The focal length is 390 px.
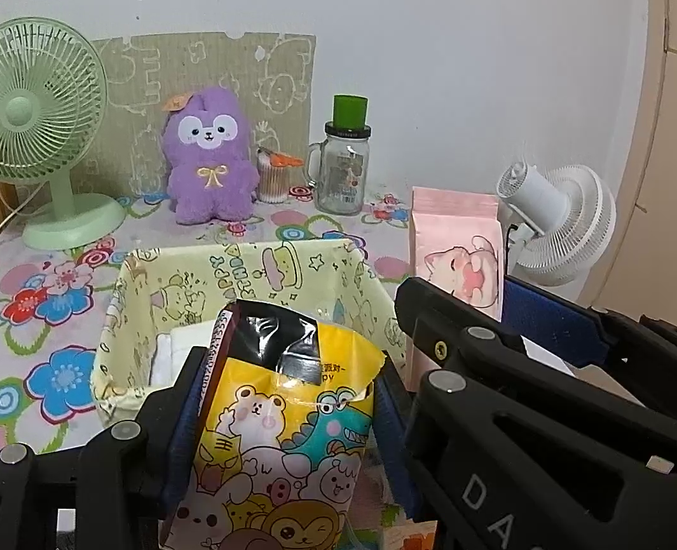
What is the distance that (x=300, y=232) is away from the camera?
567 millimetres

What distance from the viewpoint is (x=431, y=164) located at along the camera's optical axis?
0.812 meters

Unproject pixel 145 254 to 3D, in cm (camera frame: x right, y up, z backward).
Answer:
(-15.6, 1.5, -29.2)

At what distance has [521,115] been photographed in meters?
0.822

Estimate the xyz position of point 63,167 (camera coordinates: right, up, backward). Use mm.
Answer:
(-349, 136, -397)

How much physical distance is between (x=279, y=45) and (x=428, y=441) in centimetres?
67.5

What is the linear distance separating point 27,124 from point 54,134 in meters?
0.038

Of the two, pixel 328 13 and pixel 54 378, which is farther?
pixel 328 13

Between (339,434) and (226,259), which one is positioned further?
(226,259)

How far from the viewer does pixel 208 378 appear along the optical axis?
91mm

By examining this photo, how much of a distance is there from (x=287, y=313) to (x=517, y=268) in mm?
858

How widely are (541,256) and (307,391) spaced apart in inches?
32.10

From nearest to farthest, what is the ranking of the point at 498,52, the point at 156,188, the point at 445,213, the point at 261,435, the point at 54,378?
the point at 261,435, the point at 445,213, the point at 54,378, the point at 156,188, the point at 498,52

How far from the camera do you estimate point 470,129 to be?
798mm

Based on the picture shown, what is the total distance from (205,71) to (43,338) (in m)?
0.487

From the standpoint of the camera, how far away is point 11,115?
0.977 ft

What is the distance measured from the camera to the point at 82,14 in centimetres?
42.4

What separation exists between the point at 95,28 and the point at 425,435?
0.700 meters

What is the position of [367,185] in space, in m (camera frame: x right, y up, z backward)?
(0.060, 0.177, -0.763)

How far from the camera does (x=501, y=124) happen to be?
0.817m

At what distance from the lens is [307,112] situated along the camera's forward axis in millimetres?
664

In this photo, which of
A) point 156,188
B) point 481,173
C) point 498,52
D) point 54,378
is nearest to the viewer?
point 54,378

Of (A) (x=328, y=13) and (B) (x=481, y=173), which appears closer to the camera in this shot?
(A) (x=328, y=13)
